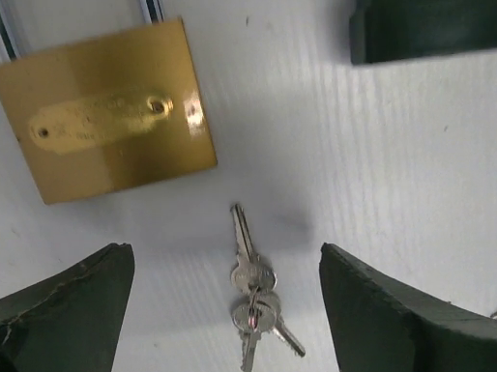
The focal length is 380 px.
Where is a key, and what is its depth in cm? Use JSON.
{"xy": [252, 273], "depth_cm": 16.5}
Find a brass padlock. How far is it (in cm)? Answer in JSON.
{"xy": [103, 109], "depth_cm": 12.3}
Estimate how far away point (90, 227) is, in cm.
15.7
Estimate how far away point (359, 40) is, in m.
0.115
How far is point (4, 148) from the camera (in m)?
0.145
